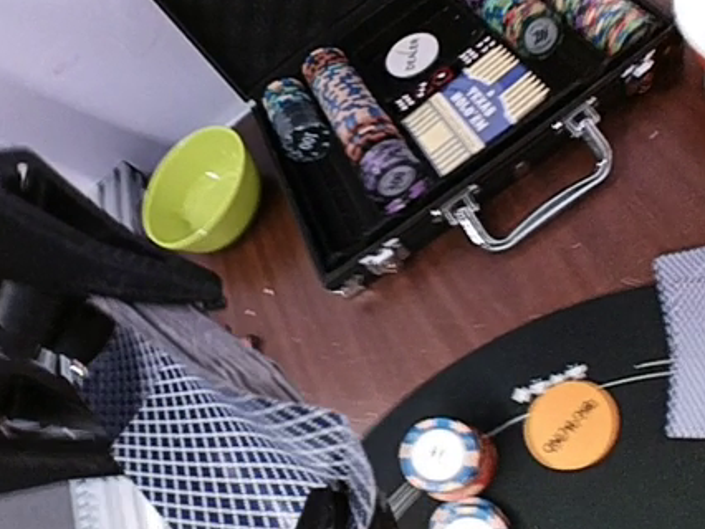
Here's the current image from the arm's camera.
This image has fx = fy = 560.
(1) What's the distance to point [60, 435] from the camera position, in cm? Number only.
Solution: 13.4
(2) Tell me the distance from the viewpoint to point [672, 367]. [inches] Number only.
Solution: 10.3
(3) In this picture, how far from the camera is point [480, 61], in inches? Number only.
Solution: 14.6
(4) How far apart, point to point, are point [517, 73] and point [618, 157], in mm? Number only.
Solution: 89
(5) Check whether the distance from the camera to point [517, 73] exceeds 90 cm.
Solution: no
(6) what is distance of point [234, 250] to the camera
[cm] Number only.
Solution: 46.6
